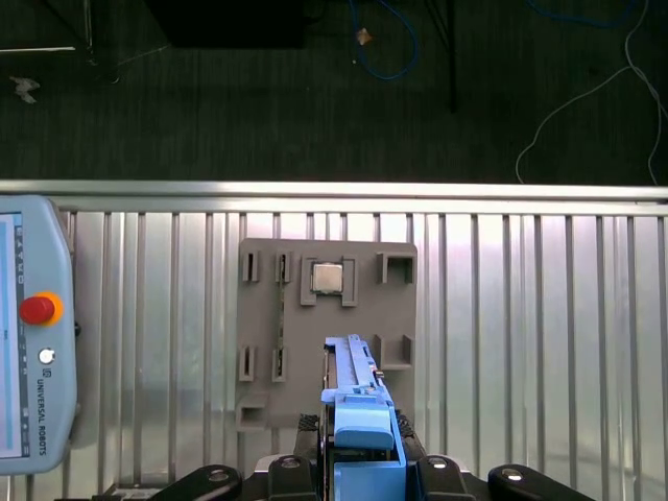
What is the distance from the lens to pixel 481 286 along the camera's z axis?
499mm

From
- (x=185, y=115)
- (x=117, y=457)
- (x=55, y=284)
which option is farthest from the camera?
(x=185, y=115)

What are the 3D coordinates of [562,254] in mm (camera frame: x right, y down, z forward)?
(281, -1, 505)

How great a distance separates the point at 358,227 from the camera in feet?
1.619

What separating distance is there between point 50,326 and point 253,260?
22.2 centimetres

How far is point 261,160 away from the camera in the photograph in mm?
1307

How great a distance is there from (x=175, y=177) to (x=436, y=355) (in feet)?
3.532

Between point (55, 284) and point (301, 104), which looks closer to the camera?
point (55, 284)

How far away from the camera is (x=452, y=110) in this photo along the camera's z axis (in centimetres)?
133.9

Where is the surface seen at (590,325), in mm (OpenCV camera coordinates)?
(315, 86, 504)

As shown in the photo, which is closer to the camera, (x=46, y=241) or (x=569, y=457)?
(x=46, y=241)

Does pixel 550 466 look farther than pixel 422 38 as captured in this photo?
No

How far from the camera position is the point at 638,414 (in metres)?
0.502

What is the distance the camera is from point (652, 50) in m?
1.390

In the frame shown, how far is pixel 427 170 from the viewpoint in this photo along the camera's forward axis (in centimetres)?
132.8

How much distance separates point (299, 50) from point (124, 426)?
121.6 cm

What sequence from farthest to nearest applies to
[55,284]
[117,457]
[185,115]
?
[185,115] > [117,457] > [55,284]

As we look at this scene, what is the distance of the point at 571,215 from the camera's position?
1.662ft

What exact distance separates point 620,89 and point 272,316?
1.512 meters

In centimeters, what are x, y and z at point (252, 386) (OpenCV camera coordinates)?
(-9.3, 14.9, 46.8)

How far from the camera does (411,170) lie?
1325 mm

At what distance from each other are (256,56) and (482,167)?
2.668ft

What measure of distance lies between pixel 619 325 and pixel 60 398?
2.130ft
